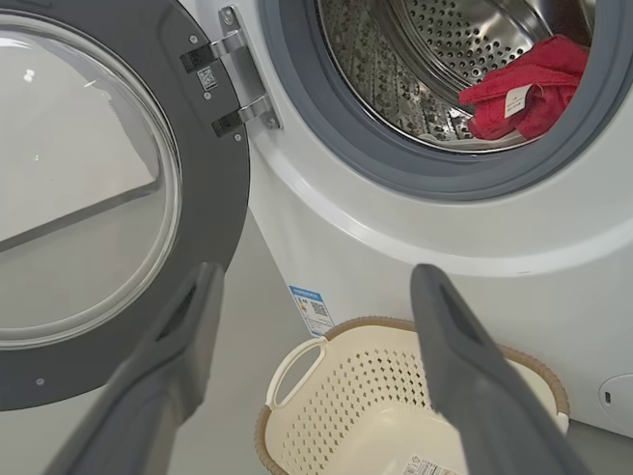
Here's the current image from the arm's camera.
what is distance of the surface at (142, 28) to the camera about 40.0 cm
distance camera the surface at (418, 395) about 58.3 cm
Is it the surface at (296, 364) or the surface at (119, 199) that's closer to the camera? the surface at (119, 199)
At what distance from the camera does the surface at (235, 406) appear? about 69.6 cm
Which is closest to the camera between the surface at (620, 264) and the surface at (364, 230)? the surface at (620, 264)
